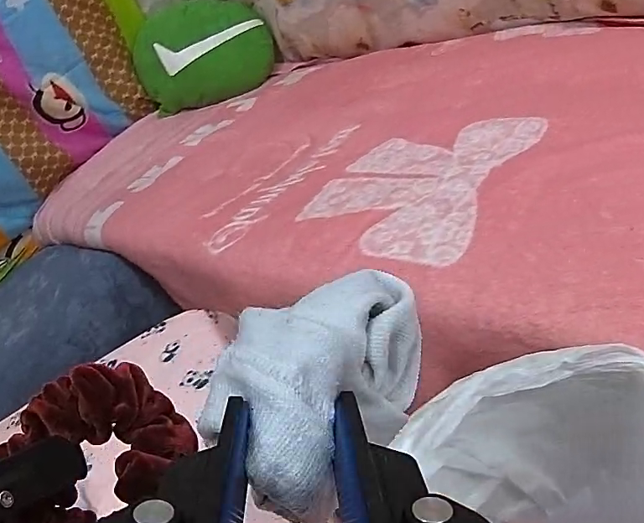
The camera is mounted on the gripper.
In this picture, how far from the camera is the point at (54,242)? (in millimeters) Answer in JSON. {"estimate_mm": 1016}
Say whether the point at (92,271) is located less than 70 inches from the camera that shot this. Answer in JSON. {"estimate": true}
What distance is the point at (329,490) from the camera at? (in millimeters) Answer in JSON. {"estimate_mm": 124}
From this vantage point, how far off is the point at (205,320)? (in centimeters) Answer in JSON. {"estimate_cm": 56.6}
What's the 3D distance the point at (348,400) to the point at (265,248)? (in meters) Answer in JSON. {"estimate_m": 0.430}
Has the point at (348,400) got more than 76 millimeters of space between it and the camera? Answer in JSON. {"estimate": true}
